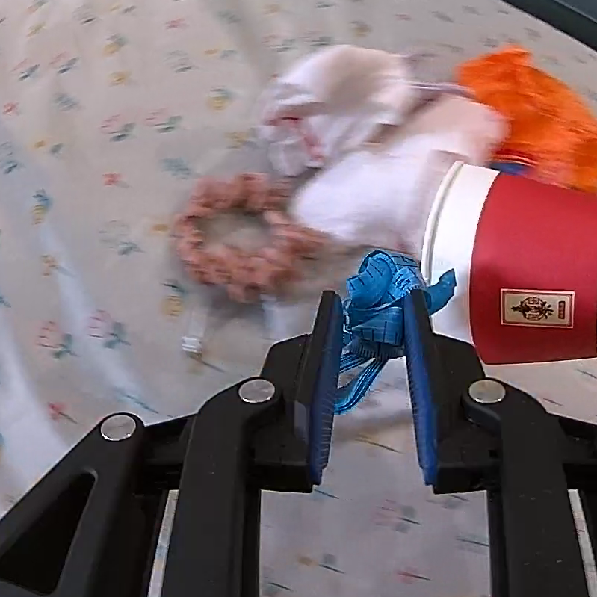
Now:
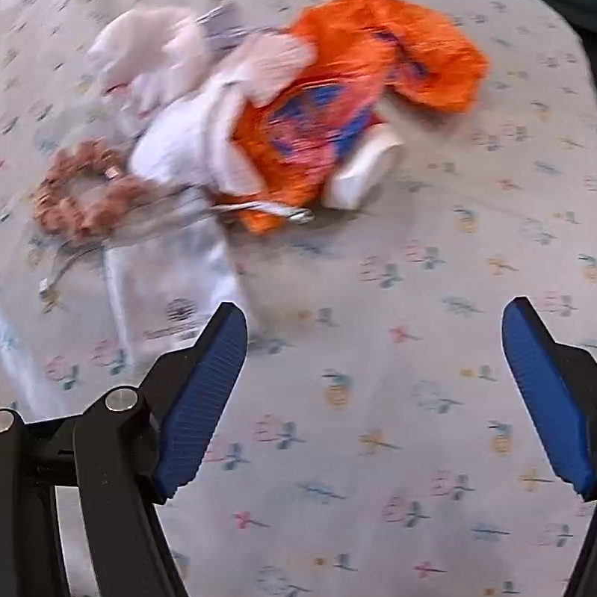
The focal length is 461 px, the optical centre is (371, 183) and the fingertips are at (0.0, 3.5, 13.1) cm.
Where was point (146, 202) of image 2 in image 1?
[315, 257]
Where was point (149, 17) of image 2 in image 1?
[360, 58]
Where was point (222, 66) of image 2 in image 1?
[423, 126]
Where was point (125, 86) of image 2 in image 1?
[297, 120]
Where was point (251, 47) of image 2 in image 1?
[455, 112]
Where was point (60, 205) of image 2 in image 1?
[216, 250]
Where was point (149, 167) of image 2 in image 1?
[326, 220]
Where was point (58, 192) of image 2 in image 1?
[205, 232]
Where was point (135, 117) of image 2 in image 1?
[303, 157]
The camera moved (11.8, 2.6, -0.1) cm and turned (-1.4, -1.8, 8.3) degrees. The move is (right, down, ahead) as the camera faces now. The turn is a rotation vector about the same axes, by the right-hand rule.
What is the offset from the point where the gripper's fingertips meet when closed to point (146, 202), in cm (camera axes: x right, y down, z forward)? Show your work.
Same point in image 1: (315, 257)
Lens distortion: too large to triangulate
Depth by eye ≈ 24.9 cm
Right of the camera ≈ -13.3 cm
Down from the camera ≈ 1.1 cm
Offset = (right, down, depth) - fingertips = (-13.3, 1.1, 24.9) - (0.0, 3.5, 13.1) = (-13.3, -2.4, 11.8) cm
Between the fingers? no
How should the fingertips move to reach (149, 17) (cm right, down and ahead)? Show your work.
Same point in image 1: (360, 58)
Lens distortion: too large to triangulate
Depth by eye ≈ 22.8 cm
Right of the camera ≈ -12.6 cm
Down from the camera ≈ -9.4 cm
Offset = (right, down, depth) - fingertips = (-12.6, -9.4, 22.8) - (0.0, 3.5, 13.1) = (-12.6, -12.9, 9.7) cm
Between the fingers? no
